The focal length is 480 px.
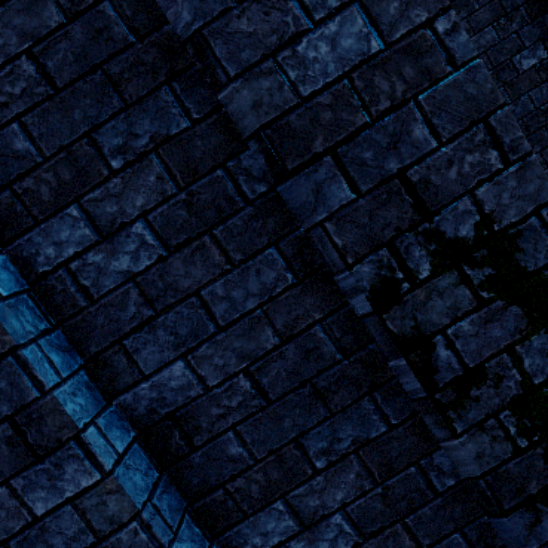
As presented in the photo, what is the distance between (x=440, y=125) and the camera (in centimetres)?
152

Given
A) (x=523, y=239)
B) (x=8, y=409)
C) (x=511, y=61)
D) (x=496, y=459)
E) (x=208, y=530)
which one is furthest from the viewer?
(x=511, y=61)

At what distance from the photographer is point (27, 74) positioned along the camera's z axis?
6.30ft

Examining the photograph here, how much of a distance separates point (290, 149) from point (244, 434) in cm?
122

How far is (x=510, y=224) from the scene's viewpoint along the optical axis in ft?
5.11

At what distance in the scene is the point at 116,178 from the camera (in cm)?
196

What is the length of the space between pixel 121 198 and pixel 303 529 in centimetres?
160

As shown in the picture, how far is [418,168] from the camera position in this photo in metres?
1.56

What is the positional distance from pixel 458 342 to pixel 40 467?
1.55 m

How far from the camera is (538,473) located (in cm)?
171

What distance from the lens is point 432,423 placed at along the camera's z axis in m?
1.74

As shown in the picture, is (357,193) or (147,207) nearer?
(357,193)

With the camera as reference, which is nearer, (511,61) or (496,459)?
(496,459)

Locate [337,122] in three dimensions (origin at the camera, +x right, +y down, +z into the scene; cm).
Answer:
(22, -51, 156)

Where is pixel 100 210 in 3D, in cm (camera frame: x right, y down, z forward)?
(-67, -26, 199)

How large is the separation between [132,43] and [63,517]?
1.77 meters

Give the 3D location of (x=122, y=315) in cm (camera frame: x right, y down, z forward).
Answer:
(-60, 16, 206)

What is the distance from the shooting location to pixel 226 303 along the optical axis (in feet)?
6.59

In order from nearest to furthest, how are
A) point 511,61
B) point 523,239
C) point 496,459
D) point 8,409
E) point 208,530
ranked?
point 523,239 → point 496,459 → point 8,409 → point 208,530 → point 511,61

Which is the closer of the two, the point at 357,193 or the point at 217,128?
the point at 357,193

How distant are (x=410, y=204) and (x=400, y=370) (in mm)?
606

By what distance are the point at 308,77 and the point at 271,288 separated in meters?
0.84

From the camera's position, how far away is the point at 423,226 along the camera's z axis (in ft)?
5.21
